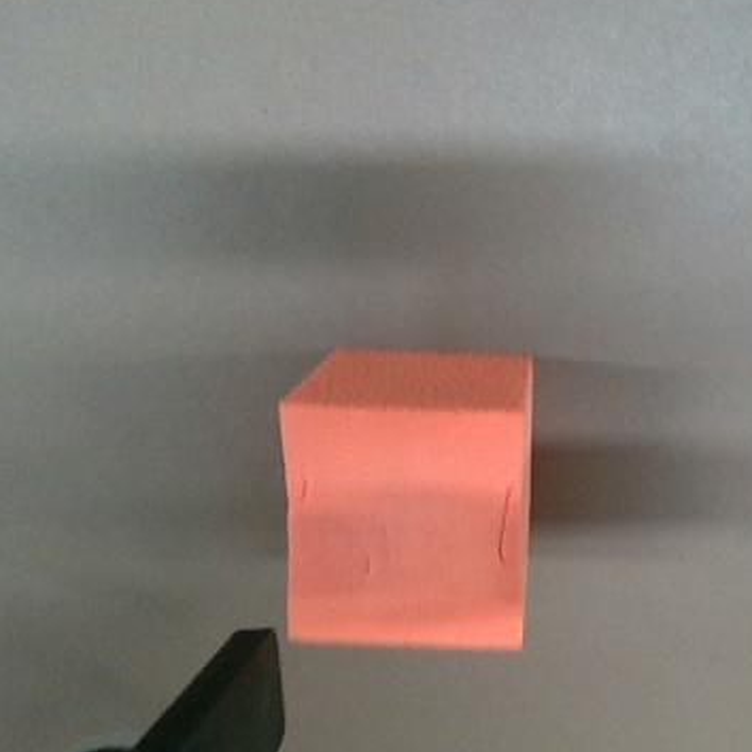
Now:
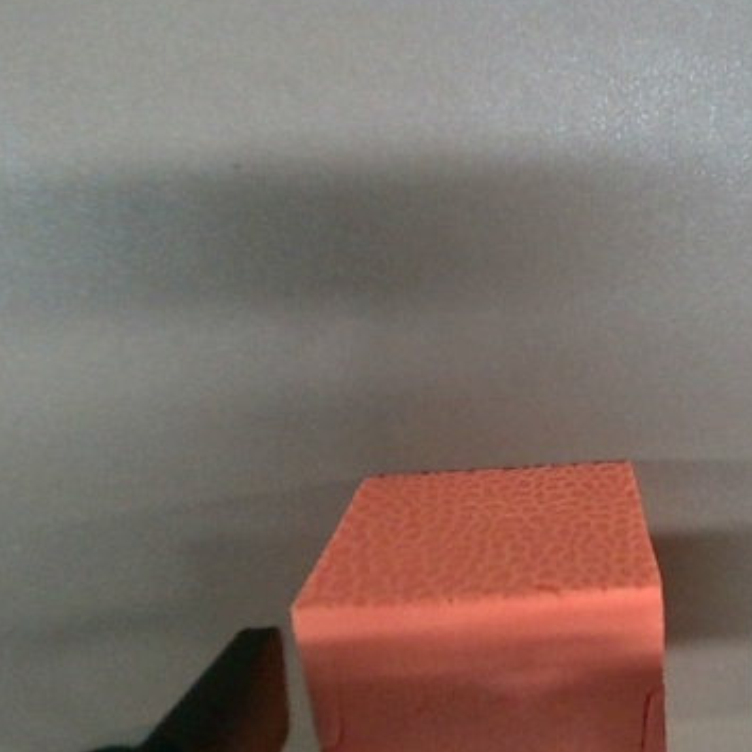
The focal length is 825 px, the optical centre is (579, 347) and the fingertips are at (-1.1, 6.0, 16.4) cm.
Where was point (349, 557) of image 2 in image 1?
[321, 384]
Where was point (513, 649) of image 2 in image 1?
[424, 446]
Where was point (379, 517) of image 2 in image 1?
[344, 367]
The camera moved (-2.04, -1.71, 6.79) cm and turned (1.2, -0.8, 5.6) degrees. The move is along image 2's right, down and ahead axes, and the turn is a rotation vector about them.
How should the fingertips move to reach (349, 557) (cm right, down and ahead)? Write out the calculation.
Match in image 1: (321, 384)
Lens distortion: small
With the camera's turn undone = (321, 384) rotated by (-1.2, 0.8, -5.6) degrees = (339, 425)
Shift in y = 425 - 557 = -132 px
Pixels from centre = 425 - 347 = 78 px
Depth = (focal length * move down - pixels from centre * move ahead) / shift = (825 * (-1.71) - 78 * 6.79) / (-132) = (-1410.75 - 529.62) / (-132) = -1940.37 / (-132) = 14.7 cm
Right of the camera = (x - centre x) * depth / focal length = (349 - 579) * 14.7 / 825 = -4.1 cm
Down from the camera = (y - centre y) * depth / focal length = (557 - 347) * 14.7 / 825 = 3.7 cm
From the fingertips = (right, down, depth) - fingertips = (-4.1, 3.7, 14.7) - (-1.1, 6.0, 16.4) = (-3.0, -2.3, -1.7) cm
Between the fingers? no
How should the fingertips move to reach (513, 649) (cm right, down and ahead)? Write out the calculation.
Match in image 1: (424, 446)
Lens distortion: small
With the camera's turn undone = (424, 446) rotated by (-1.2, 0.8, -5.6) degrees = (447, 477)
Shift in y = 477 - 649 = -172 px
Pixels from centre = 477 - 347 = 130 px
Depth = (focal length * move down - pixels from centre * move ahead) / shift = (825 * (-1.71) - 130 * 6.79) / (-172) = (-1410.75 - 882.7) / (-172) = -2293.45 / (-172) = 13.3 cm
Right of the camera = (x - centre x) * depth / focal length = (513 - 579) * 13.3 / 825 = -1.1 cm
Down from the camera = (y - centre y) * depth / focal length = (649 - 347) * 13.3 / 825 = 4.9 cm
From the fingertips = (right, down, depth) - fingertips = (-1.1, 4.9, 13.3) - (-1.1, 6.0, 16.4) = (0.0, -1.1, -3.1) cm
Between the fingers? maybe
